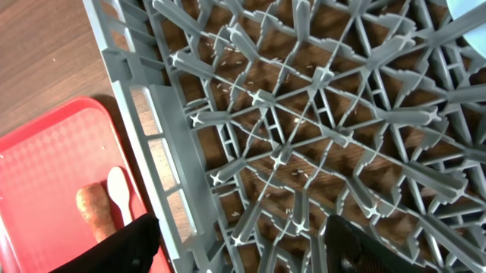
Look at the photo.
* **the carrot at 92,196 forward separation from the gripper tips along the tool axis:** 18 centimeters
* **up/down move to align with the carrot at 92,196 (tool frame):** 13 centimeters down
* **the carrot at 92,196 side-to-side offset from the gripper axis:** 19 centimeters left
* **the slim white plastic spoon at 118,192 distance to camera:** 33 centimeters
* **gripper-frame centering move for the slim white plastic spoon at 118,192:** 17 centimeters left; 14 centimeters down
